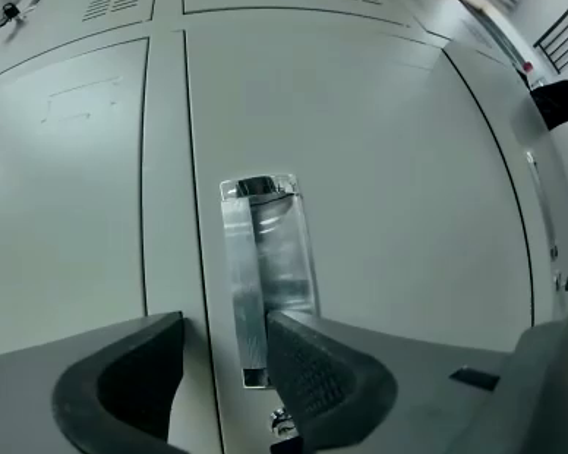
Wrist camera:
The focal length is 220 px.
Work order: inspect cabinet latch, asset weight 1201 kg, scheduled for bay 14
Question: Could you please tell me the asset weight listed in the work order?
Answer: The asset weight listed is 1201 kg.

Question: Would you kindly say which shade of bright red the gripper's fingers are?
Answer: They're dark grey or black, not red

Question: The spot at <174, 298> — depth?
Answer: 10.7 cm

Question: Straight-line distance, the spot at <174, 298> to the handle located at <262, 246>?
Answer: 5.6 cm

Question: please estimate depth for the spot at <312, 213>
Answer: 13.3 cm

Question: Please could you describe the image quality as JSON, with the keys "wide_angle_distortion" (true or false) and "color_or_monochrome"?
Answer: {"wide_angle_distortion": true, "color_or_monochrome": "color"}

Question: From where the camera stands, is the handle located at <262, 246> or the spot at <82, 353> closer?
Answer: The spot at <82, 353>

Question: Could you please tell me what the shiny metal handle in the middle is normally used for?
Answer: Opening and closing a door

